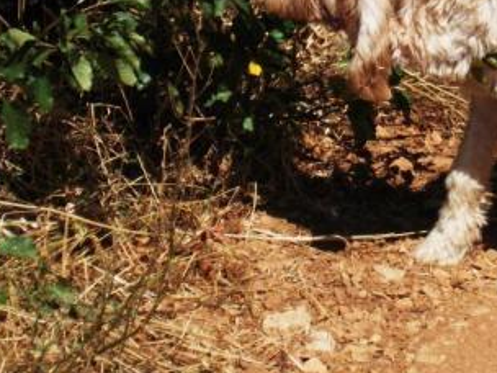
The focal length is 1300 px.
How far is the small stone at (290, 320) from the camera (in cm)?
489.5
